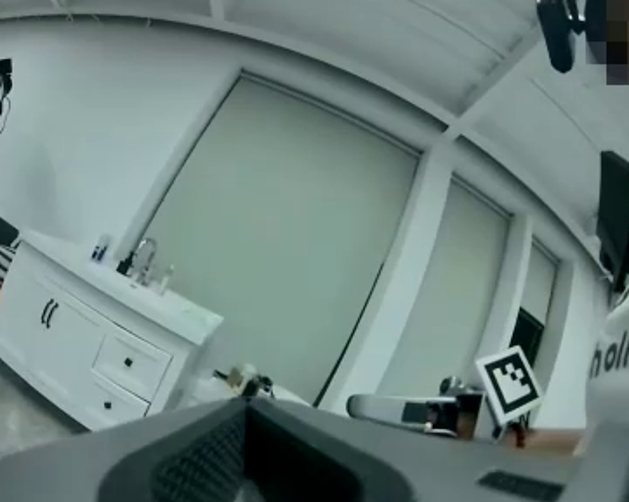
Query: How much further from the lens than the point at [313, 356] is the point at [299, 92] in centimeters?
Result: Looks like 29 cm.
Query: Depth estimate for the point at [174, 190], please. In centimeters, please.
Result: Estimated at 157 cm.
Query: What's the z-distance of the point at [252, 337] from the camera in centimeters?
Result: Close to 155 cm.
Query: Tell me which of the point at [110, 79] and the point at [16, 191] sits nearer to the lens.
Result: The point at [16, 191], I think.
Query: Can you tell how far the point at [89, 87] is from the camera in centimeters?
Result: 138 cm or so.
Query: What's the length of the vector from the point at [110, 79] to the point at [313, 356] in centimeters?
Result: roughly 255 cm
